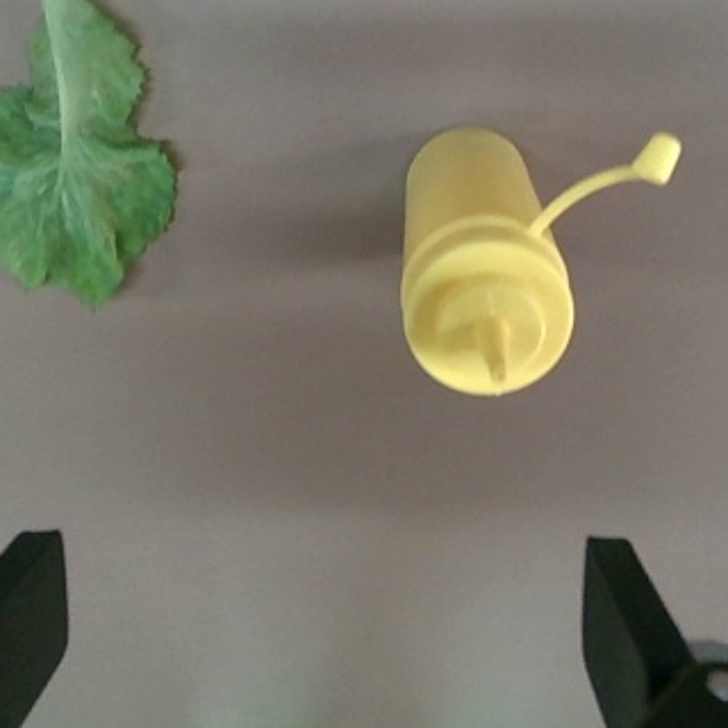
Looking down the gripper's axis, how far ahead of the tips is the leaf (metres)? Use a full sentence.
The approach depth from the fingertips to the leaf is about 0.305m.

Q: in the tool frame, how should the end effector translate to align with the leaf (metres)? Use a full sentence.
Centering the claw on the leaf means moving it 0.162m to the left and 0.051m up.

